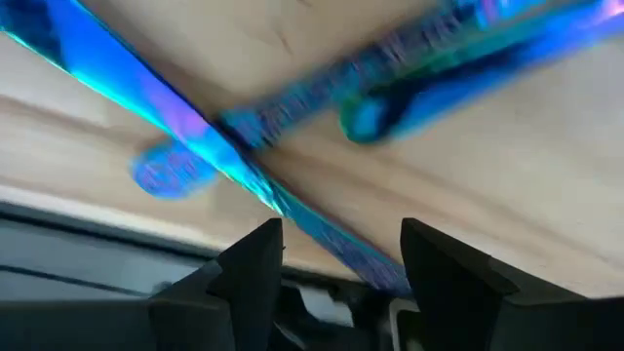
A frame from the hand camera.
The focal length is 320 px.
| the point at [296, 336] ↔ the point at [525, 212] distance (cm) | 11.6 |
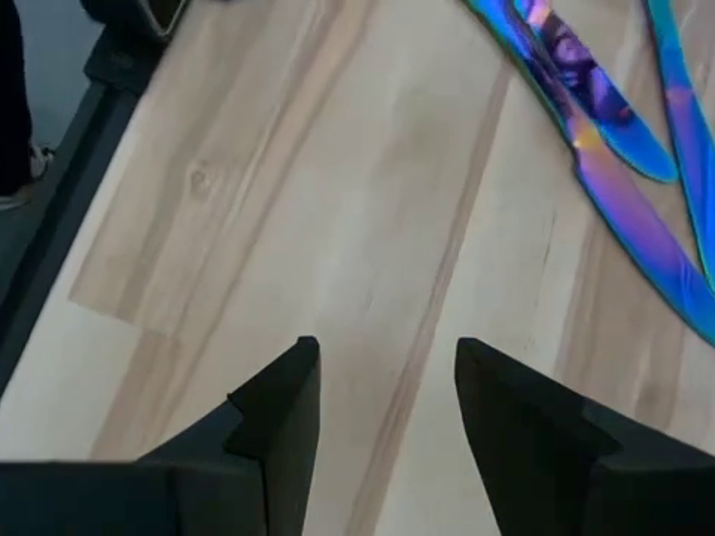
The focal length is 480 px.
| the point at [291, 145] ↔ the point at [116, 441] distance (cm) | 12.9 |
